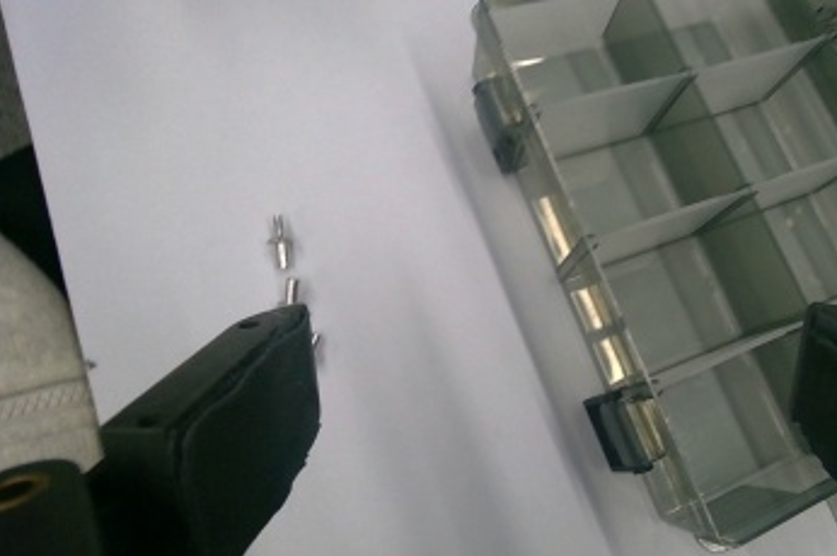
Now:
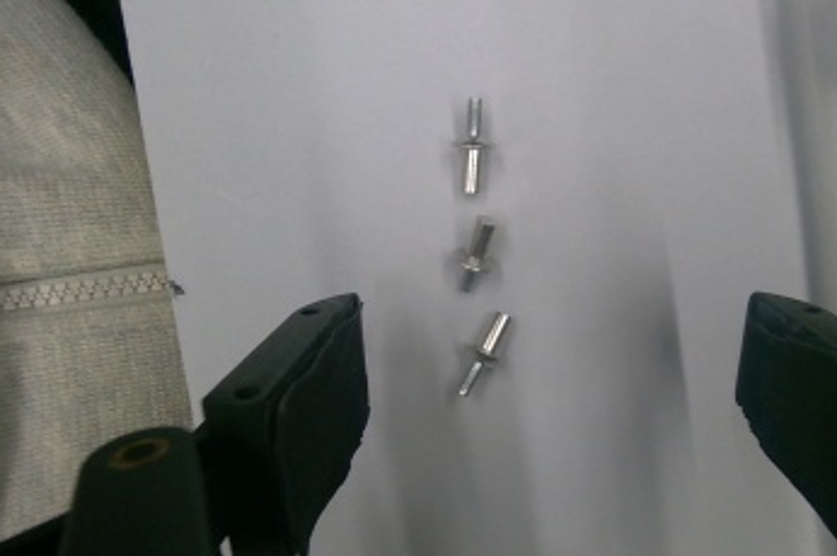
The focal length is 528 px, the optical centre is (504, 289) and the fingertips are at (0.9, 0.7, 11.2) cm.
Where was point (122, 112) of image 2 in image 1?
[32, 283]
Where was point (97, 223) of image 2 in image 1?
[15, 360]
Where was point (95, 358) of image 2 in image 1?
[14, 460]
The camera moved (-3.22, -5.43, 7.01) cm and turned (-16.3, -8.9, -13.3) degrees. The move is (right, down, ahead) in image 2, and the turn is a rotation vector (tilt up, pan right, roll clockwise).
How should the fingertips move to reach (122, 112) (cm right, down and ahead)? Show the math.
Match in image 1: (32, 283)
Lens distortion: small
With the camera's turn undone = (32, 283) rotated by (16.3, 8.9, 13.3) degrees = (166, 42)
Disparity in y = 42 - 112 = -70 px
Pixels from centre = 42 - 289 = -247 px
Depth = (focal length * move down - pixels from centre * move ahead) / disparity = (528 * (-5.43) - (-247) * 7.01) / (-70) = (-2867.04 - (-1731.47)) / (-70) = -1135.57 / (-70) = 16.2 cm
Right of the camera ≈ -11.9 cm
Down from the camera ≈ -5.5 cm
Offset = (right, down, depth) - fingertips = (-11.9, -5.5, 16.2) - (0.9, 0.7, 11.2) = (-12.8, -6.2, 5.0) cm
Would closing now pinch that exact spot? no
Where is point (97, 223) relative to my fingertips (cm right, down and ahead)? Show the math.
Match in image 1: (15, 360)
Lens distortion: small
With the camera's turn undone = (15, 360) rotated by (16.3, 8.9, 13.3) degrees = (151, 114)
Disparity in y = 114 - 223 = -109 px
Pixels from centre = 114 - 289 = -175 px
Depth = (focal length * move down - pixels from centre * move ahead) / disparity = (528 * (-5.43) - (-175) * 7.01) / (-109) = (-2867.04 - (-1226.75)) / (-109) = -1640.29 / (-109) = 15.0 cm
Right of the camera = (x - centre x) * depth / focal length = (97 - 504) * 15.0 / 528 = -11.6 cm
Down from the camera = (y - centre y) * depth / focal length = (223 - 289) * 15.0 / 528 = -1.9 cm
Offset = (right, down, depth) - fingertips = (-11.6, -1.9, 15.0) - (0.9, 0.7, 11.2) = (-12.5, -2.6, 3.8) cm
Would closing now pinch that exact spot? no
